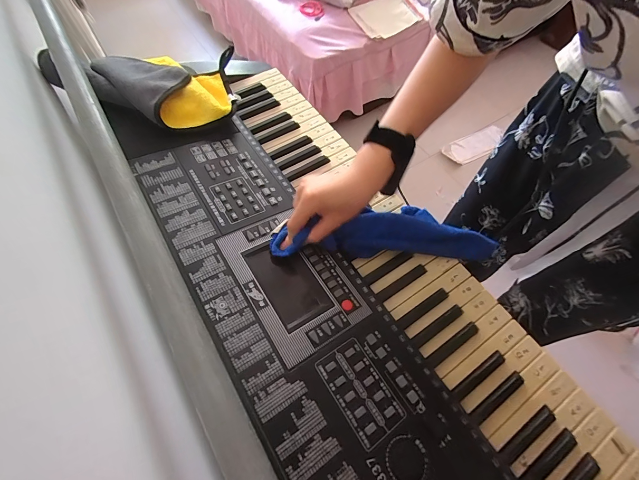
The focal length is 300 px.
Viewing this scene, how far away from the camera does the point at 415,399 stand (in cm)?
30.0

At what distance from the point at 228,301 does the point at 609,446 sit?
43.4 cm

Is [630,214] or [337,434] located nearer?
[337,434]

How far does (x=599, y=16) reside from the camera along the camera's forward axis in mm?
199

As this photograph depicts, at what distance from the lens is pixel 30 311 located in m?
1.332

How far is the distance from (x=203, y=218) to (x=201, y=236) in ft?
0.085

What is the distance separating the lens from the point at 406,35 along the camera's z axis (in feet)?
4.402

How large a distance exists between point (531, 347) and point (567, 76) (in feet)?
1.092

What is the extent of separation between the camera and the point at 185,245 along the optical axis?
0.349 meters

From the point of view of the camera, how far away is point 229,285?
33.1cm

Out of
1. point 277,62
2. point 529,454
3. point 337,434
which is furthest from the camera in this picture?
point 277,62

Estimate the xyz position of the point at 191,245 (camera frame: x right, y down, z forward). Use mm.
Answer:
(-150, 6, 351)

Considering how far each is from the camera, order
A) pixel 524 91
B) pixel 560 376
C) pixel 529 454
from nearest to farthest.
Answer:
pixel 529 454 < pixel 560 376 < pixel 524 91

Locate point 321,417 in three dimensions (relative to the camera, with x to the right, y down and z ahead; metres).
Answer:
(0.001, 0.164, 0.277)

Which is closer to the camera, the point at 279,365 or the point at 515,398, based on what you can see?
the point at 279,365

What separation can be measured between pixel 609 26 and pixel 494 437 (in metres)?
0.372

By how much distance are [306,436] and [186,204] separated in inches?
11.52

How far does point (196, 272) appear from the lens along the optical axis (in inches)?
13.09

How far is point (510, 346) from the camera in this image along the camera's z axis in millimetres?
363

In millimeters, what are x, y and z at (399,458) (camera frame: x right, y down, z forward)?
(71, 195, 268)

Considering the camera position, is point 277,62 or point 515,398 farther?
point 277,62

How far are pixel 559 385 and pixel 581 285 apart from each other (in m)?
0.205

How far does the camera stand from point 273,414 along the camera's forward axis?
27.2 centimetres
